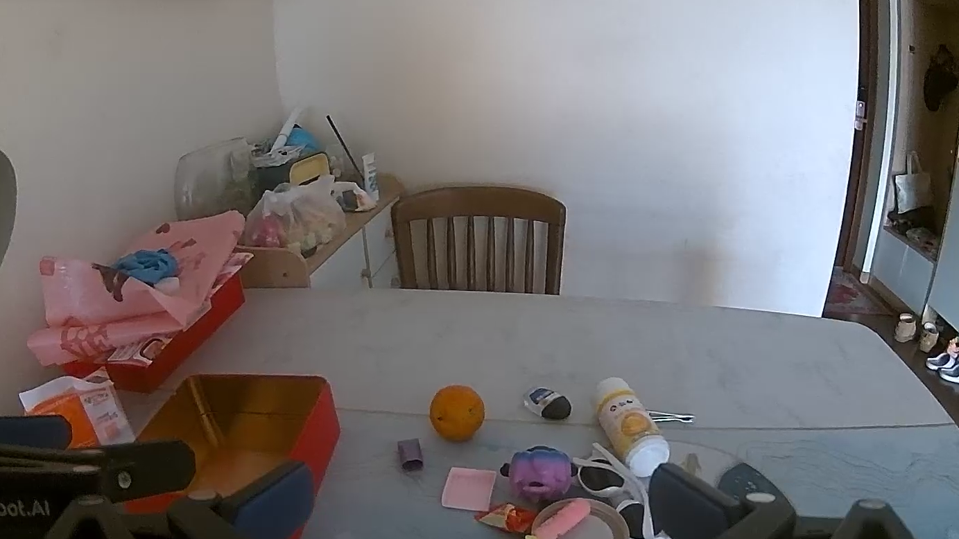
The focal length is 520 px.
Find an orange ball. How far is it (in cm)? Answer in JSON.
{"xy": [458, 406], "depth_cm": 48.6}
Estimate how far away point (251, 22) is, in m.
1.039
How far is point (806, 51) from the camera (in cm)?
99.9
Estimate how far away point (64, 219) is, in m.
0.589
